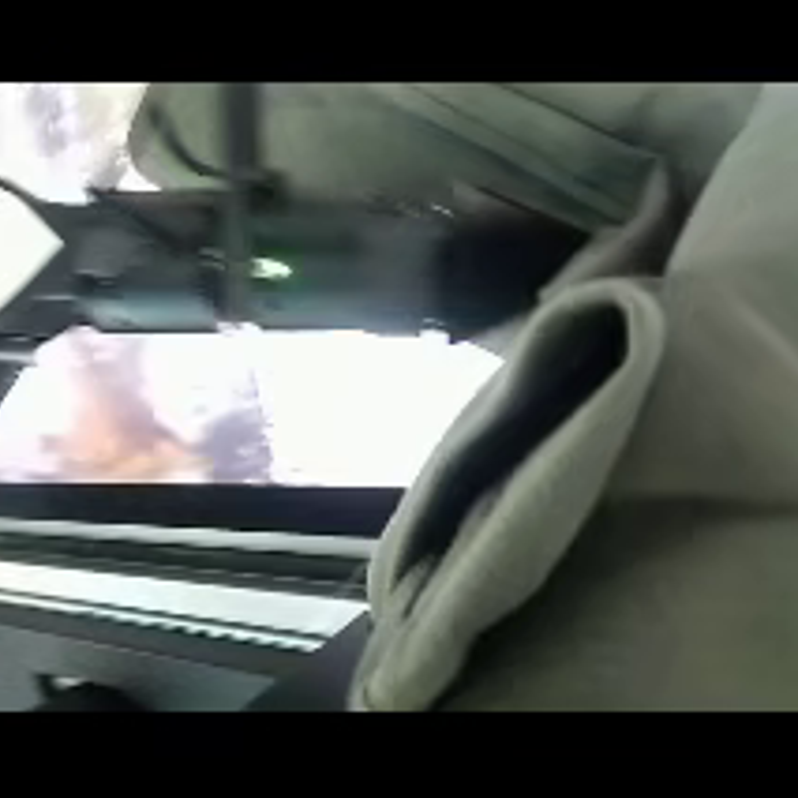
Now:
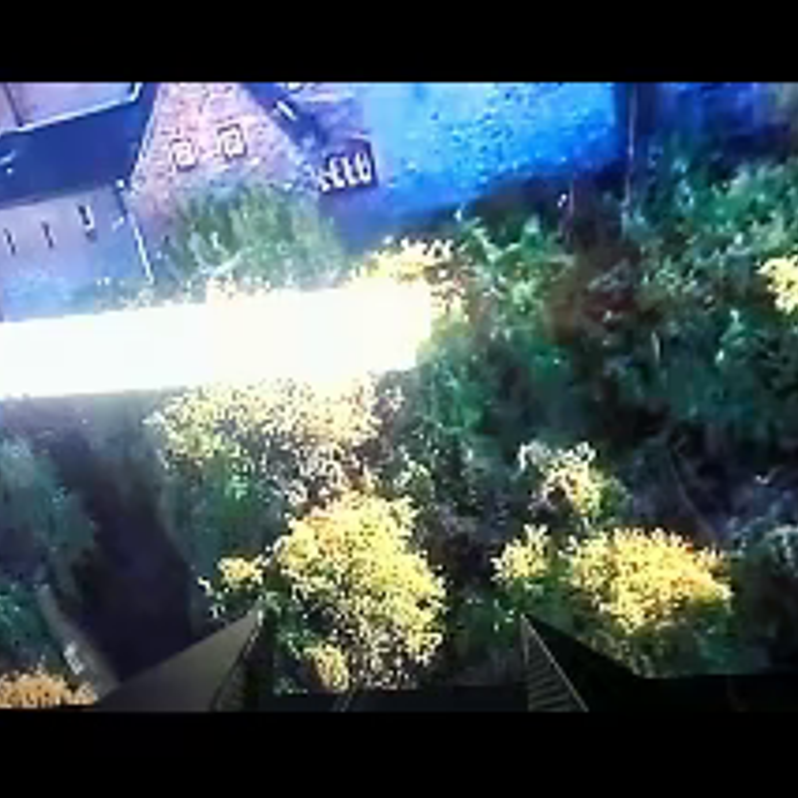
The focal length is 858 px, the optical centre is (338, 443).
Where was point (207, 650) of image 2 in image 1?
on the gripper
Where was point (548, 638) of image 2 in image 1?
on the gripper
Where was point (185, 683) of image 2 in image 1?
on the gripper
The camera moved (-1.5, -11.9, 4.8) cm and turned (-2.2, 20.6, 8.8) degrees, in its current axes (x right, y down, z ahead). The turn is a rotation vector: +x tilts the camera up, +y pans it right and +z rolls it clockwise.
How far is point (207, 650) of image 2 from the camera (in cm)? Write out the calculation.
Match in image 1: it moves with the camera, so can't triangulate
Estimated depth: about 16.6 cm
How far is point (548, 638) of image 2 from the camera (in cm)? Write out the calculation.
Match in image 1: it moves with the camera, so can't triangulate
Estimated depth: about 17.2 cm
